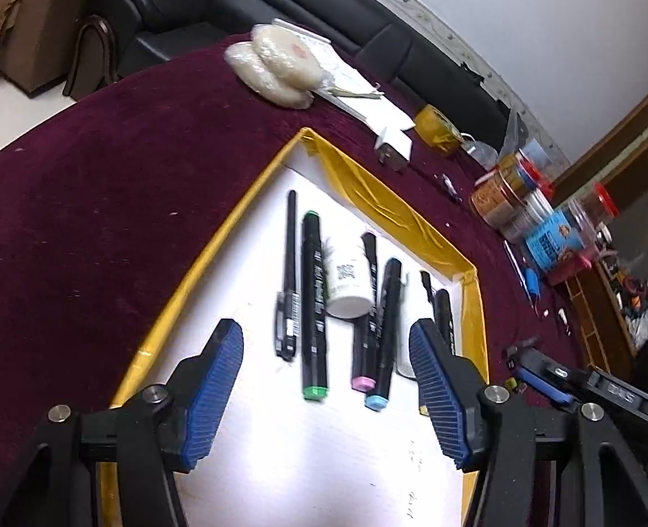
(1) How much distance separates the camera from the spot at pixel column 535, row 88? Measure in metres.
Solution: 1.449
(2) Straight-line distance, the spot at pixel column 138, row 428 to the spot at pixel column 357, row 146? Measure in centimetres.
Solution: 41.5
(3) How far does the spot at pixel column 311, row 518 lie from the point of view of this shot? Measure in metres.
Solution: 0.153
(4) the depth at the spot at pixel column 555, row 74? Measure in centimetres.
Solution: 135.8
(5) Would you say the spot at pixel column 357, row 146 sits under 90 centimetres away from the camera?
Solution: yes
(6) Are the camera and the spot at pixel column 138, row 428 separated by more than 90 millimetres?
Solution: no
